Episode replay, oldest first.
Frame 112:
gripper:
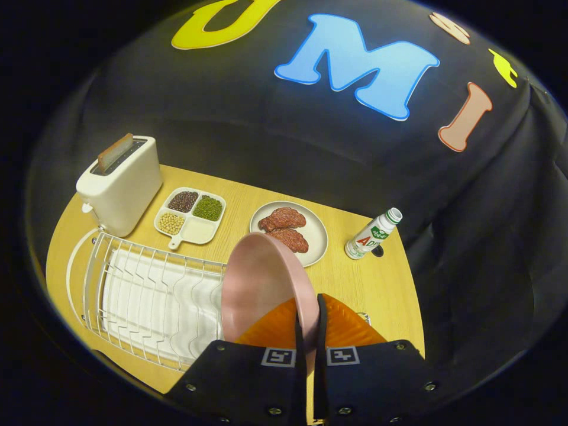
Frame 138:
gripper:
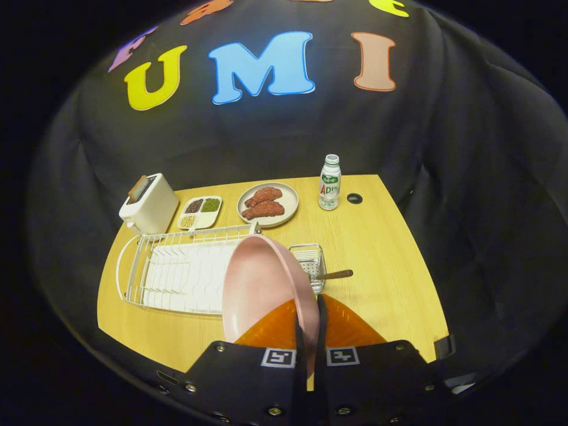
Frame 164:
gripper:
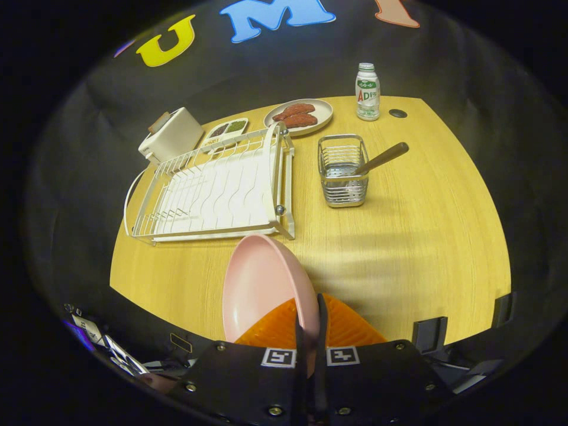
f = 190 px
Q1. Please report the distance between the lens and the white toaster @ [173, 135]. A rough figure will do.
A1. 50 cm.

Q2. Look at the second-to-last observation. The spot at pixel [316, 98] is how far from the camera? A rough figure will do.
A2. 51 cm.

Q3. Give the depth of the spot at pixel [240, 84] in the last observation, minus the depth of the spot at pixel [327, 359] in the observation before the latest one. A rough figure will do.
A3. 49 cm.

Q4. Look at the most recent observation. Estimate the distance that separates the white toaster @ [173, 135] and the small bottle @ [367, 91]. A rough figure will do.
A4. 57 cm.

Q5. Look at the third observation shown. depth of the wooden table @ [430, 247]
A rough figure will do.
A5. 23 cm.

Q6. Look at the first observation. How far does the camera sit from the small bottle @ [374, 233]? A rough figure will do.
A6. 41 cm.

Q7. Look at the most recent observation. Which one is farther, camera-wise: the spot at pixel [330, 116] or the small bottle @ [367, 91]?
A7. The spot at pixel [330, 116].

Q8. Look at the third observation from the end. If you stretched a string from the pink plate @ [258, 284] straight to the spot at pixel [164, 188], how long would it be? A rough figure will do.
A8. 45 cm.

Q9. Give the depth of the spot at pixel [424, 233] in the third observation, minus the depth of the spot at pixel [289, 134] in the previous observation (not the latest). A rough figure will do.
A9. -37 cm.

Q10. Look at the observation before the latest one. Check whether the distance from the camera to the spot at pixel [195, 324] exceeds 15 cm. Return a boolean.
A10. True

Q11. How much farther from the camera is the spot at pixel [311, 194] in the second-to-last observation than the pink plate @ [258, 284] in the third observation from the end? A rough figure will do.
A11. 45 cm.

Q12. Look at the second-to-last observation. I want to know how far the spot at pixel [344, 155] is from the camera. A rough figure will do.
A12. 68 cm.

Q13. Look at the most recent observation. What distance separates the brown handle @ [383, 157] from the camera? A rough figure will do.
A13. 19 cm.

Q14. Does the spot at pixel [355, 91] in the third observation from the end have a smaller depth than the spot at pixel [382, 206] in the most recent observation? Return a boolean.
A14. False

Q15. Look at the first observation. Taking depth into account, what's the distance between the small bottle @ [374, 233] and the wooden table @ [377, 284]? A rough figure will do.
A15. 18 cm.

